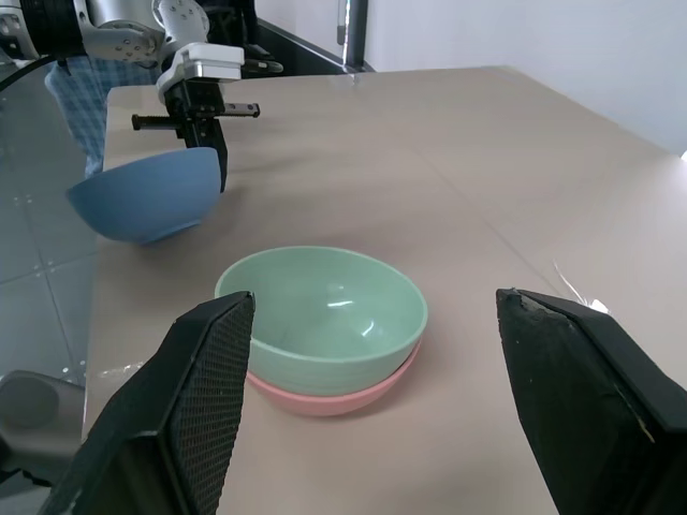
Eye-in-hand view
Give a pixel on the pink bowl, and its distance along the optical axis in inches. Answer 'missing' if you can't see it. (324,407), 10 in
